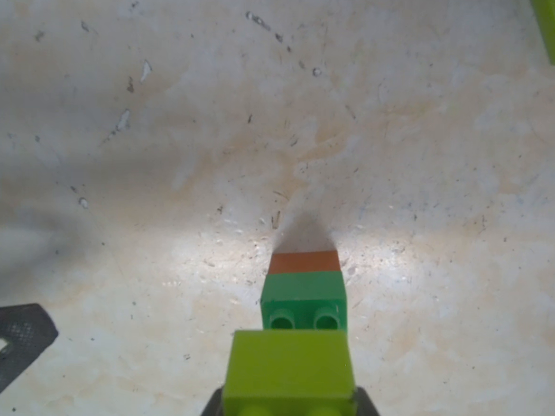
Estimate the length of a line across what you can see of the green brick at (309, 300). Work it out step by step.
Real span ≈ 3.2 cm
Endpoints: (260, 300), (346, 300)
Span in the image = 346 - 260 = 86 px
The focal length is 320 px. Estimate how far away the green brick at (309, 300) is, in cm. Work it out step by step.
Distance from the camera = focal length × real span / span in the image = 320 × 3.2 / 86 = 11.9 cm
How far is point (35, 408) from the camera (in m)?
0.19
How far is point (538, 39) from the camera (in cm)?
12.1
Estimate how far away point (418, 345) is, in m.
0.17
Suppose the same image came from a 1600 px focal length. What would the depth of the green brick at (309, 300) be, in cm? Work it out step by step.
Distance from the camera = focal length × real span / span in the image = 1600 × 3.2 / 86 = 59.5 cm
